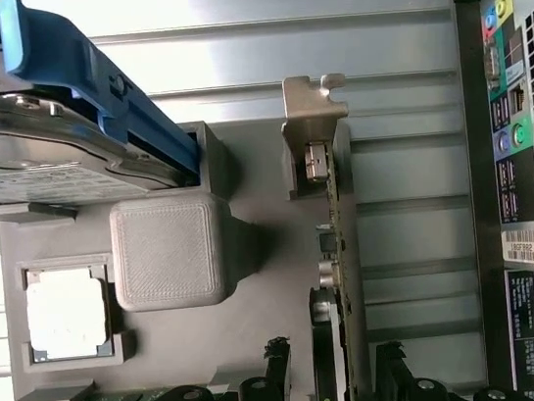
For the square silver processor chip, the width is 45 millimetres.
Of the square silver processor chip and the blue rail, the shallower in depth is the blue rail.
